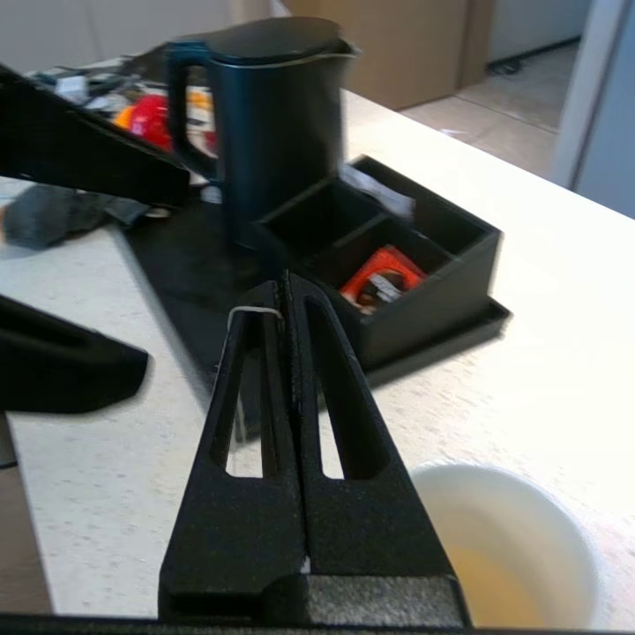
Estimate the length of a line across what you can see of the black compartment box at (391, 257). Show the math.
True size ≈ 18.0 cm
Edge pixels: (319, 183), (463, 331)
Apparent size = √((463 - 319)² + (331 - 183)²) = 206 px
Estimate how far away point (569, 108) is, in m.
1.533
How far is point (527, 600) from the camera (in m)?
0.248
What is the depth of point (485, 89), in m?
2.613
